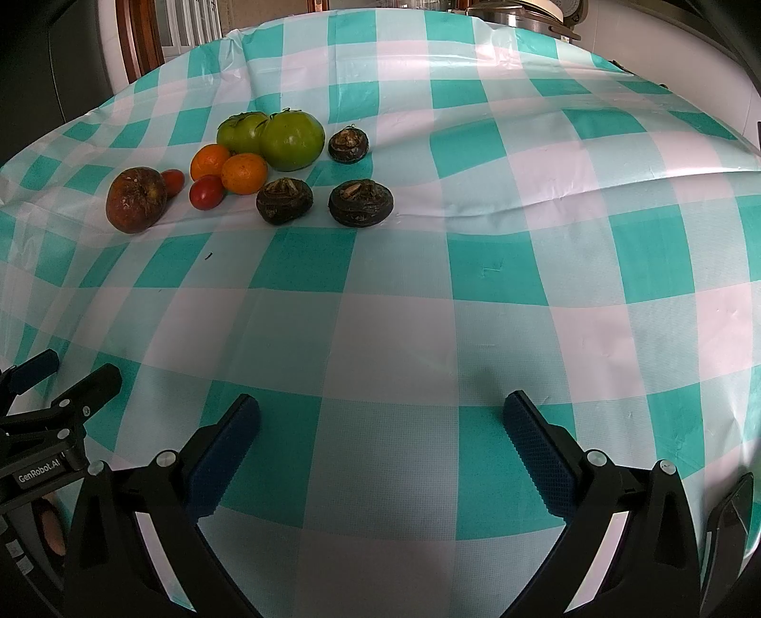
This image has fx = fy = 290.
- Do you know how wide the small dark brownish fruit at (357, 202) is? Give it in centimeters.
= 4.1
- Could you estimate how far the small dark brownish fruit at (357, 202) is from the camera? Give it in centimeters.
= 17.2
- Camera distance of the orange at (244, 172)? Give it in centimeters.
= 20.0
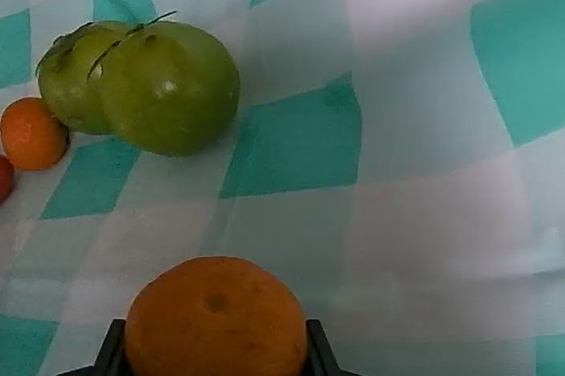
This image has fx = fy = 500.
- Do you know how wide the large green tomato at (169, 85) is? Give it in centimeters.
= 5.8
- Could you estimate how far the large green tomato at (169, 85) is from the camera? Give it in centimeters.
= 18.4
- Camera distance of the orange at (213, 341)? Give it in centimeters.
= 9.9
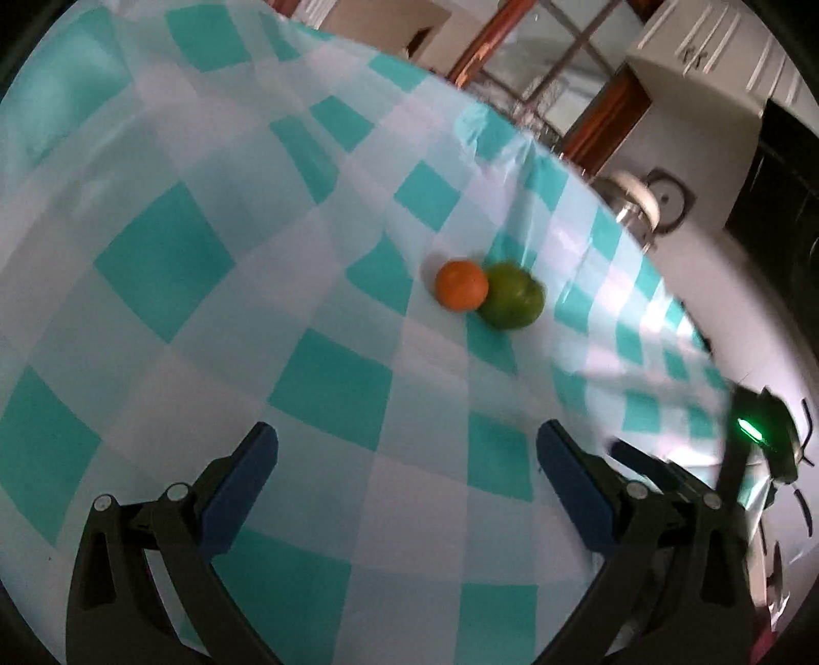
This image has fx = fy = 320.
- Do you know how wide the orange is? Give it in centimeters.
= 4.6
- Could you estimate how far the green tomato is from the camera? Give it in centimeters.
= 26.4
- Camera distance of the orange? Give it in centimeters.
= 25.2
